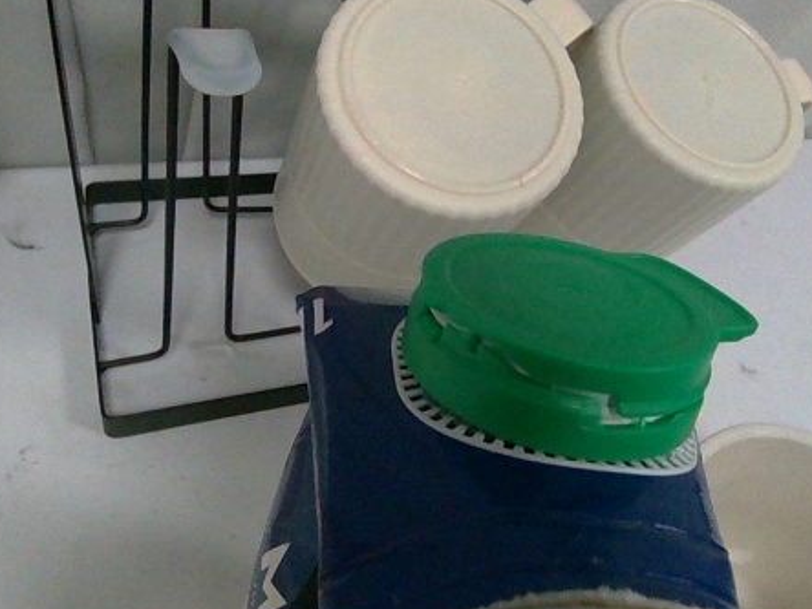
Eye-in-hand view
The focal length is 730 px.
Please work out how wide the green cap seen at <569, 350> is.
3.0 centimetres.
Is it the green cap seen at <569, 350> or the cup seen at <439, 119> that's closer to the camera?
The green cap.
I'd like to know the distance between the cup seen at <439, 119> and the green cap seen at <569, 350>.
12.7 centimetres.
